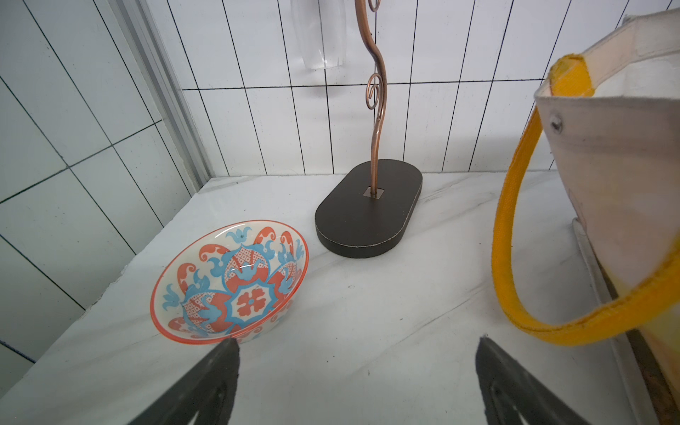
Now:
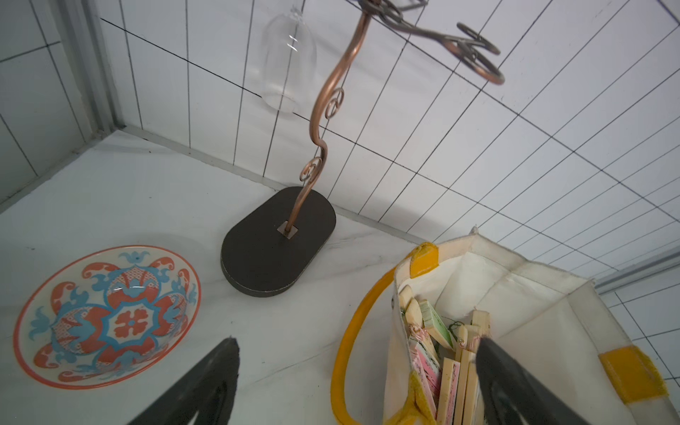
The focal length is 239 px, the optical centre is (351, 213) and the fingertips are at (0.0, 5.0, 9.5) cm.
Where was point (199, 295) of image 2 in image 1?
[306, 249]
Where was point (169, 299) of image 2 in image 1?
[280, 274]
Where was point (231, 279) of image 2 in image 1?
[334, 245]
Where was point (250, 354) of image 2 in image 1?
[382, 313]
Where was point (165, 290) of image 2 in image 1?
[274, 267]
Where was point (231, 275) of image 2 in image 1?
[332, 239]
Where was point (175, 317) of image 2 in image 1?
[290, 286]
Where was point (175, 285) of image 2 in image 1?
[281, 255]
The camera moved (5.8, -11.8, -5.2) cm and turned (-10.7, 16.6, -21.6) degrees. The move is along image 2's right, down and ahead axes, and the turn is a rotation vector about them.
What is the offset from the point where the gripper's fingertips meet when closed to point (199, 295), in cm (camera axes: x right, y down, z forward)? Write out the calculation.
In image 1: (306, 249)
Lens distortion: small
With the camera's turn undone = (306, 249) rotated by (10.7, -16.6, 21.6) degrees = (227, 171)
Parallax in y = 171 − 295 = -124 px
Pixels from centre = 171 − 213 = -42 px
Depth = (focal length × move down − pixels from centre × move ahead) / parallax = (239 × (-11.8) − (-42) × (-5.2)) / (-124) = (-2820.2 − 218.4) / (-124) = -3038.6 / (-124) = 24.5 cm
Right of the camera ≈ -15.8 cm
Down from the camera ≈ 7.9 cm
From the fingertips = (right, down, depth) − fingertips = (-15.8, 7.9, 24.5) − (0.0, 5.0, 9.5) = (-15.8, 2.9, 15.0) cm
Between the fingers? no
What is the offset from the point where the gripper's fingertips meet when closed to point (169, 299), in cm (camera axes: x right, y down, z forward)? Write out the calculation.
In image 1: (280, 274)
Lens distortion: small
With the camera's turn undone = (280, 274) rotated by (10.7, -16.6, 21.6) degrees = (187, 186)
Parallax in y = 186 − 299 = -113 px
Pixels from centre = 186 − 213 = -27 px
Depth = (focal length × move down − pixels from centre × move ahead) / parallax = (239 × (-11.8) − (-27) × (-5.2)) / (-113) = (-2820.2 − 140.4) / (-113) = -2960.6 / (-113) = 26.2 cm
Right of the camera ≈ -20.1 cm
Down from the camera ≈ 8.9 cm
From the fingertips = (right, down, depth) − fingertips = (-20.1, 8.9, 26.2) − (0.0, 5.0, 9.5) = (-20.1, 3.9, 16.7) cm
Between the fingers? no
